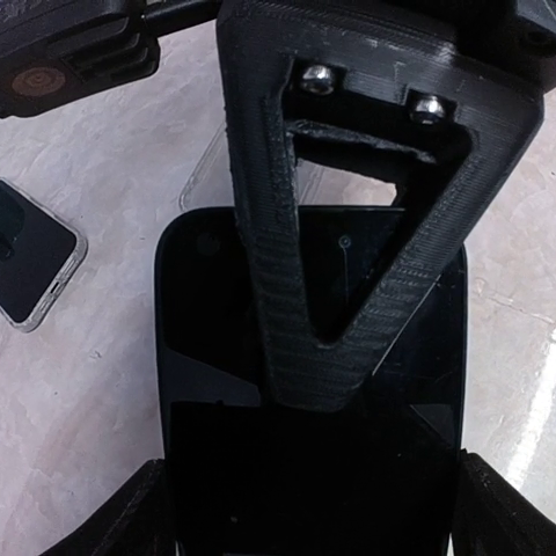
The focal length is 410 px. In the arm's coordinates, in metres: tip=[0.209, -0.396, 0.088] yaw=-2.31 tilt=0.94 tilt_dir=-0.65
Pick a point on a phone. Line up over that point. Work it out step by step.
Phone: pixel (22, 254)
Going straight down, the gripper lands at: (310, 481)
Error right in the picture: about -0.201 m
Error up in the picture: about 0.125 m
Picture right, in the arm's axes = (cos(yaw), sin(yaw)) = (cos(-2.31), sin(-2.31)) = (-0.674, -0.739)
Picture up, in the arm's axes = (-sin(yaw), cos(yaw)) = (0.739, -0.674)
Move = error right * picture right + error up * picture up = -0.201 * (-0.674, -0.739) + 0.125 * (0.739, -0.674) = (0.228, 0.064) m
New position = tip + move = (0.209, -0.396) + (0.228, 0.064) = (0.437, -0.332) m
Length of the move = sqrt(0.228^2 + 0.064^2) = 0.237 m
Lined up before moving (within 0.02 m)? 0.237 >= 0.02, so no
